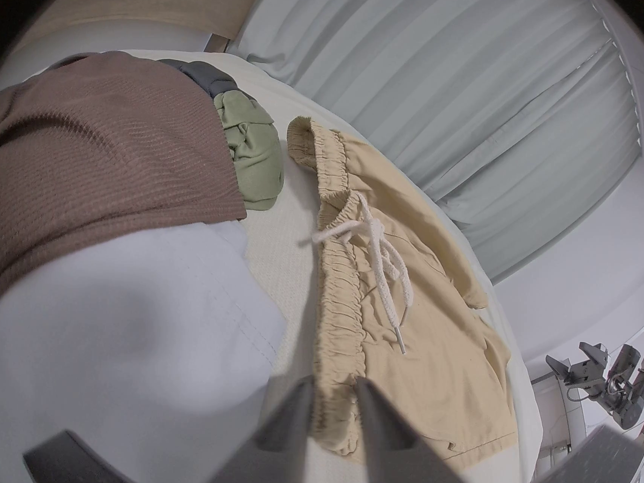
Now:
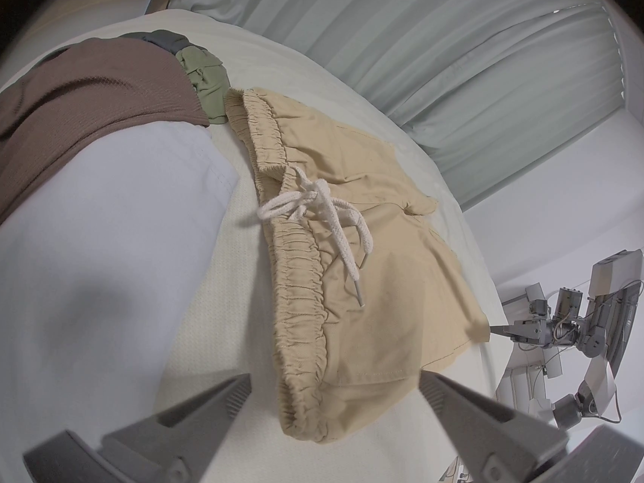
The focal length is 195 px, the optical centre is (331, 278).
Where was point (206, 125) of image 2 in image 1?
[241, 217]
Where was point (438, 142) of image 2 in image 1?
[471, 218]
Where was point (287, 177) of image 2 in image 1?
moved
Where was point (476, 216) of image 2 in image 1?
[505, 292]
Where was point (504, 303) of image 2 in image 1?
[534, 381]
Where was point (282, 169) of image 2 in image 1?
moved
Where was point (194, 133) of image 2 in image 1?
[213, 252]
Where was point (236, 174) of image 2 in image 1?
[282, 321]
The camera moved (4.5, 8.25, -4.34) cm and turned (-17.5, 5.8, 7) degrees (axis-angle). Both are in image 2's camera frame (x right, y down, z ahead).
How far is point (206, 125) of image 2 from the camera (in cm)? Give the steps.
In image 1: (241, 217)
Lens distortion: too large to triangulate
Depth: about 13.4 cm
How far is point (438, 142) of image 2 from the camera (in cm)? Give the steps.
In image 1: (471, 218)
Lens distortion: too large to triangulate
Depth: about 114.8 cm
